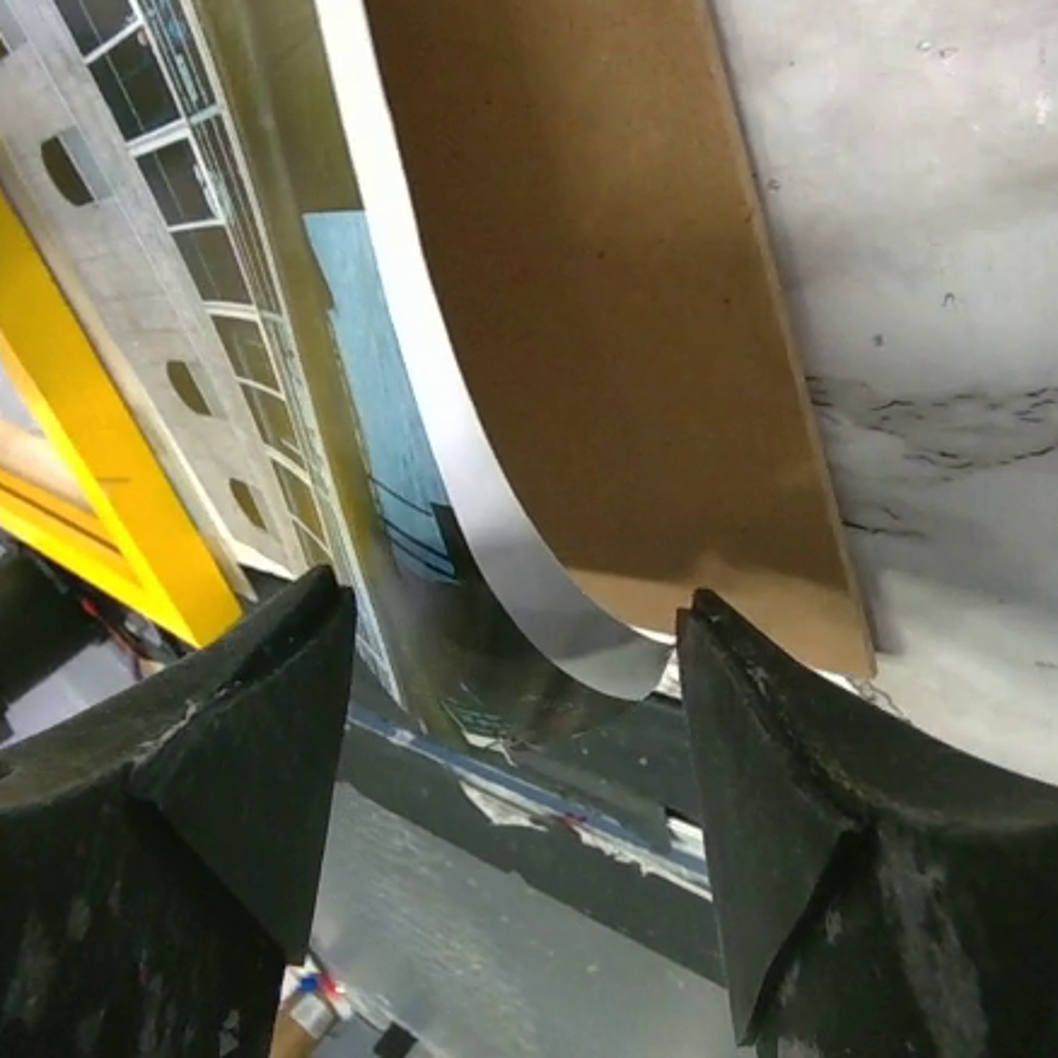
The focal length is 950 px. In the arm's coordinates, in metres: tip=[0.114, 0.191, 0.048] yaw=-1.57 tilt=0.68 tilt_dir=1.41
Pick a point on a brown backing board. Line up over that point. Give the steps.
Brown backing board: pixel (573, 150)
Spot straight below the gripper: (519, 604)
Gap right in the picture ≈ -0.012 m (measured parallel to the ground, though from here the point appears right of the landing spot)
Gap up in the picture ≈ 0.060 m
Picture right, in the arm's axes = (cos(yaw), sin(yaw)) = (cos(-1.57), sin(-1.57)) = (0.001, -1.000)
Picture up, in the arm's axes = (-sin(yaw), cos(yaw)) = (1.000, 0.001)
Move = gap right × picture right + gap up × picture up = -0.012 × (0.001, -1.000) + 0.060 × (1.000, 0.001) = (0.060, 0.012) m
Target = tip + move = (0.114, 0.191) + (0.060, 0.012) = (0.174, 0.203) m
Length of the move = √(0.060² + 0.012²) = 0.061 m
Lined up already (within 0.02 m)? 0.061 ≥ 0.02, so no
